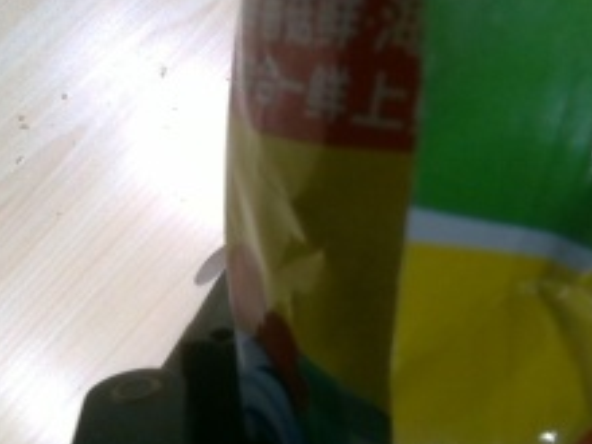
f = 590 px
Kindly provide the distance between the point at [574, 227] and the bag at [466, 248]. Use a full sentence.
The direct distance between the point at [574, 227] and the bag at [466, 248] works out to 0.5 inches.
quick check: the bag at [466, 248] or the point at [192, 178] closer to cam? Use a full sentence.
Between the bag at [466, 248] and the point at [192, 178], the one that comes first in depth is the bag at [466, 248].
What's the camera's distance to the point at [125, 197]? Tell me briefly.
The point at [125, 197] is at a depth of 15.6 inches.
